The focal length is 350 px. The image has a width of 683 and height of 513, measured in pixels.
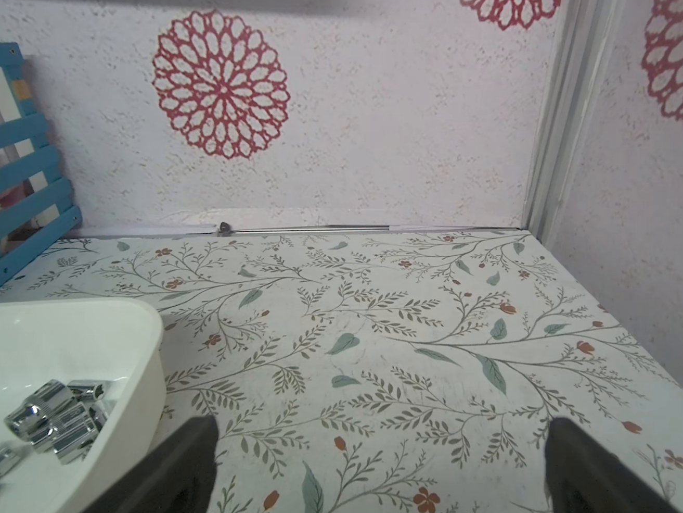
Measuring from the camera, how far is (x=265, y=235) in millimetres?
491

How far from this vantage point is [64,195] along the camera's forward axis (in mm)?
501

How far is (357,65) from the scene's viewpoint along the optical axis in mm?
460

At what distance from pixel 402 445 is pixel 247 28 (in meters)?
0.466

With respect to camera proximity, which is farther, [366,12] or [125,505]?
[366,12]

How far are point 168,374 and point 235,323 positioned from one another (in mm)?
66

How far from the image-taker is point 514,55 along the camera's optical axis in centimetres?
44.7

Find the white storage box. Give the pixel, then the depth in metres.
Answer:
(44, 307), 0.277 metres

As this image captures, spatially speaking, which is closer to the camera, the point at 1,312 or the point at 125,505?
the point at 125,505

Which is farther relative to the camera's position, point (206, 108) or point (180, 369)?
point (206, 108)

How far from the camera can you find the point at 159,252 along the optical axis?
0.461 metres

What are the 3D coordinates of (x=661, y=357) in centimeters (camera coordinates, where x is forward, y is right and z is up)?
(33.0, 33.0, -9.7)

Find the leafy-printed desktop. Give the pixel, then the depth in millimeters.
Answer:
[370, 344], 318 millimeters

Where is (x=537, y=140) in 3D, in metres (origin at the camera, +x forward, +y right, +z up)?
(0.489, 0.295, 0.163)

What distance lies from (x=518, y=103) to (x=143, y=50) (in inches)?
19.86

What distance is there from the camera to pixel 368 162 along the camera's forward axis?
0.521m

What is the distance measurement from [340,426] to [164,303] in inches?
8.97

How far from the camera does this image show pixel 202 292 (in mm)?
392

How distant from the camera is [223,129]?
501 mm
